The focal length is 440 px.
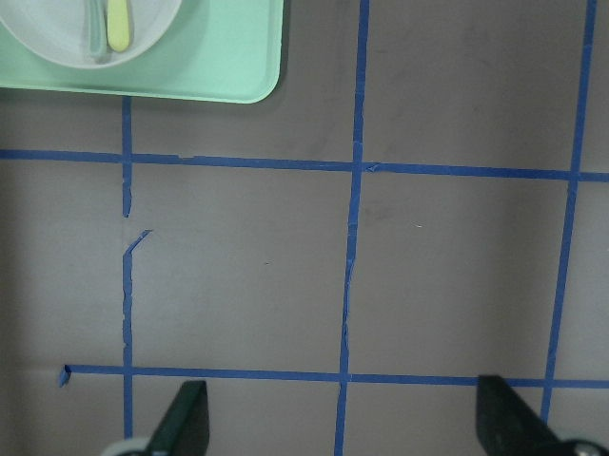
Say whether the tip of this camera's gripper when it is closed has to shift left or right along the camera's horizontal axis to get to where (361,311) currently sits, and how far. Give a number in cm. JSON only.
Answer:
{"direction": "right", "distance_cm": 5.0}

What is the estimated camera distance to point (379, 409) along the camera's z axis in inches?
20.30

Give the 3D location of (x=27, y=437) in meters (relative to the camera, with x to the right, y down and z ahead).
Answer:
(-0.326, 0.244, 0.513)

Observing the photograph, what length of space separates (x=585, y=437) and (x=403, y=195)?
1.208 ft

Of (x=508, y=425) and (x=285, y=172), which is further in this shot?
(x=285, y=172)

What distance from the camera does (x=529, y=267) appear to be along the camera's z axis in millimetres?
496

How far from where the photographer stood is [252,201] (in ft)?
1.579

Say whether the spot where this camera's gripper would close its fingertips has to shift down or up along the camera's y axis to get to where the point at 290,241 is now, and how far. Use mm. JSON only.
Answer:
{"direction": "up", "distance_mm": 44}

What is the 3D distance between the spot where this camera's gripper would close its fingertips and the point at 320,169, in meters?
0.340

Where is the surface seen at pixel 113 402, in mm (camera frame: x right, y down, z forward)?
(-222, 200, 509)

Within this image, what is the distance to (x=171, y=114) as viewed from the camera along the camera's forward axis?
468 millimetres

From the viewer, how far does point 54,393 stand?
506mm

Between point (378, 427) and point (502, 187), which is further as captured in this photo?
point (378, 427)

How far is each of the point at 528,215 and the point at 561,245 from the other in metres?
0.053

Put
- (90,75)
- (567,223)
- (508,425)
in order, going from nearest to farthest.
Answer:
(508,425) < (90,75) < (567,223)

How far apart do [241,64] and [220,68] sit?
0.022m

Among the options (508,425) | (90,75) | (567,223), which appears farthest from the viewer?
(567,223)

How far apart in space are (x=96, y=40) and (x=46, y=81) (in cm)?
6.8

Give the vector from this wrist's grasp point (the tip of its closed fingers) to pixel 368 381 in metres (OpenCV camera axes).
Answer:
(0.061, 0.118, 0.350)

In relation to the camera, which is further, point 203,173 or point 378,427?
point 378,427

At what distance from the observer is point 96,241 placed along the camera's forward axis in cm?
48.5

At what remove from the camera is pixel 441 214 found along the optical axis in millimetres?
486

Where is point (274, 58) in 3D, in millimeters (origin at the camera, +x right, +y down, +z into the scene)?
(-32, -177, 456)

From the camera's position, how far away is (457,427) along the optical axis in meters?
0.520

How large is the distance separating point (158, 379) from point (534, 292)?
0.440 meters

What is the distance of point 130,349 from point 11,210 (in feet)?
0.654

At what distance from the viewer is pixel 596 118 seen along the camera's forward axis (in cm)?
47.5
